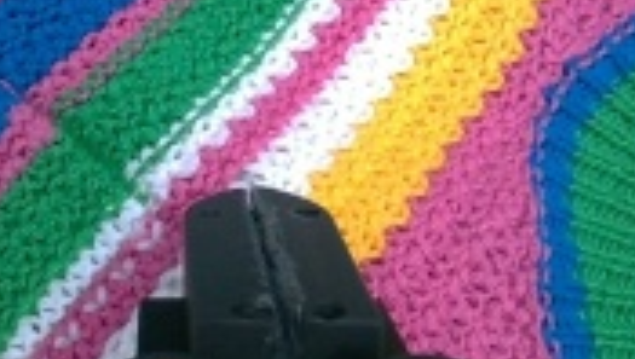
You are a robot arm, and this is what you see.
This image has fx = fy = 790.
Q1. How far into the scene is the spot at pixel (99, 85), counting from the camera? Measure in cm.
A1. 11.3 centimetres.

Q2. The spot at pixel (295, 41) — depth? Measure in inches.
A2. 5.0 inches.

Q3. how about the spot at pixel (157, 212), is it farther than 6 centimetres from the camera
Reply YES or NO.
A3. YES.

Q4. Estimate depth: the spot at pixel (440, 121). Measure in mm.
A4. 129 millimetres.

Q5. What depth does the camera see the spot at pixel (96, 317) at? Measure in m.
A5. 0.103 metres.

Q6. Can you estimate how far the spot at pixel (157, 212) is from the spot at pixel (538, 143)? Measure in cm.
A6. 6.2 centimetres.

